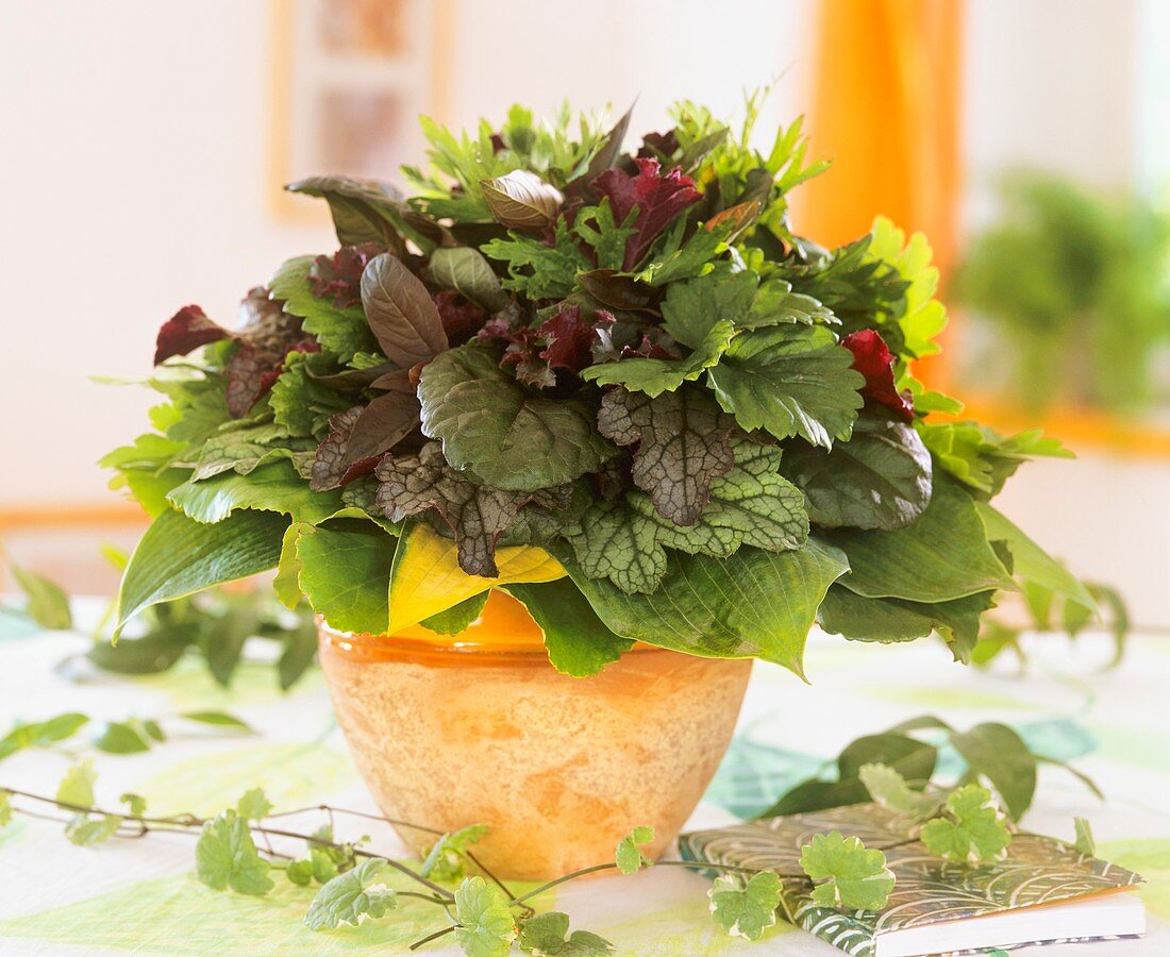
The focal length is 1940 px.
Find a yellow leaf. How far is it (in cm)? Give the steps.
Position in the image: (447, 581)
Endpoints: (390, 583), (554, 559)
Apparent size = √((554 - 390)² + (583 - 559)²) = 166 px
Actual size ≈ 6.5 cm
Depth = focal length · actual size / apparent size = 1940 · 6.5 / 166 = 76.0 cm
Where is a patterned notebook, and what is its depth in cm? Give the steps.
Position in the image: (935, 888)
Endpoints: (682, 853), (1142, 917)
Apparent size = √((1142 - 682)² + (917 - 853)²) = 464 px
Actual size ≈ 19.3 cm
Depth = focal length · actual size / apparent size = 1940 · 19.3 / 464 = 80.7 cm
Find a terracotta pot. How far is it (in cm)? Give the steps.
Position in the image: (530, 738)
Endpoints: (337, 714), (720, 759)
Apparent size = √((720 - 337)² + (759 - 714)²) = 386 px
Actual size ≈ 16.6 cm
Depth = focal length · actual size / apparent size = 1940 · 16.6 / 386 = 83.4 cm
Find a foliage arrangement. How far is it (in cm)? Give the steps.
Position in the image: (588, 413)
Endpoints: (153, 385), (1059, 448)
Apparent size = √((1059 - 153)² + (448 - 385)²) = 908 px
Actual size ≈ 37.6 cm
Depth = focal length · actual size / apparent size = 1940 · 37.6 / 908 = 80.3 cm
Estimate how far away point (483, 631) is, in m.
0.811
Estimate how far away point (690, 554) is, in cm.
79.0
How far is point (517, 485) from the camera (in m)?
0.745
